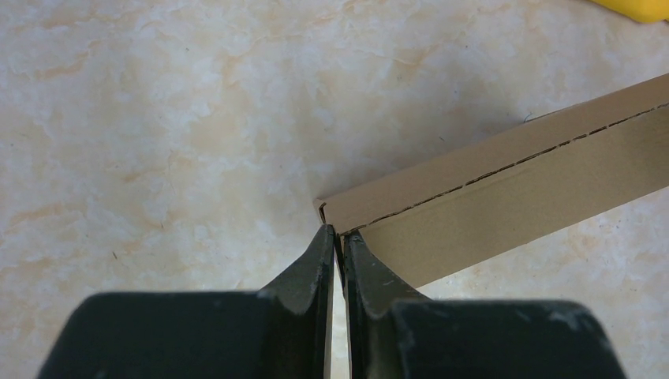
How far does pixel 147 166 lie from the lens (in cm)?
35.5

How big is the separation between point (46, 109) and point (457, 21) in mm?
452

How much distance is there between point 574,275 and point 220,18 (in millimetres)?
490

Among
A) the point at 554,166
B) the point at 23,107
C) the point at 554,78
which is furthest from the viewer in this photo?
the point at 554,78

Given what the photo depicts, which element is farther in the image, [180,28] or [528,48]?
[528,48]

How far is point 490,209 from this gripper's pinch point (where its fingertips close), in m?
0.092

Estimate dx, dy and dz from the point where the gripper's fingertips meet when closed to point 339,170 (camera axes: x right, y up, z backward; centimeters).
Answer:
(0.0, 3.9, -22.1)

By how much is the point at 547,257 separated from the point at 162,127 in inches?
17.66

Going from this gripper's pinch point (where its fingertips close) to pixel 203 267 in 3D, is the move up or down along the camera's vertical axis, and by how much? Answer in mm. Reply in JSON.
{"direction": "down", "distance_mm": 62}

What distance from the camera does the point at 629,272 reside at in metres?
0.393

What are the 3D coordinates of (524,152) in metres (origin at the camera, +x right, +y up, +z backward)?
(0.102, 0.020, -0.188)

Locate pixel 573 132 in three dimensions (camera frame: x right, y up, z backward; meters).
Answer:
(0.133, 0.033, -0.192)

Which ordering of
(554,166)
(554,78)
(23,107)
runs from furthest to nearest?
1. (554,78)
2. (23,107)
3. (554,166)

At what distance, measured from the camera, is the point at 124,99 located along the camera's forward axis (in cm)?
35.5

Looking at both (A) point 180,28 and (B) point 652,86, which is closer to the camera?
(B) point 652,86

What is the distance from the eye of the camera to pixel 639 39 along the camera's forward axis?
40.4 cm

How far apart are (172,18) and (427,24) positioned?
11.03 inches

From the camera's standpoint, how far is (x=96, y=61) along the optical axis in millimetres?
354

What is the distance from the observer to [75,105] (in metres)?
0.351

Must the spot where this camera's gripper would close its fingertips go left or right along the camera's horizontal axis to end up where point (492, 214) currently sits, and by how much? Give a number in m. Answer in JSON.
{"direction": "right", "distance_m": 0.085}

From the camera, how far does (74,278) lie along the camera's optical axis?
0.345m

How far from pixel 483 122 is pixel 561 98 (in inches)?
3.95

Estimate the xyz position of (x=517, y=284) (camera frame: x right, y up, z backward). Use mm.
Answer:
(200, -107, -382)

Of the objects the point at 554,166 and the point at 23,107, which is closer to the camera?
the point at 554,166

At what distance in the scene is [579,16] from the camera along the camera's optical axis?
399mm

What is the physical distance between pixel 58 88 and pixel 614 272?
0.646 meters

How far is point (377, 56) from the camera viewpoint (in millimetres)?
378
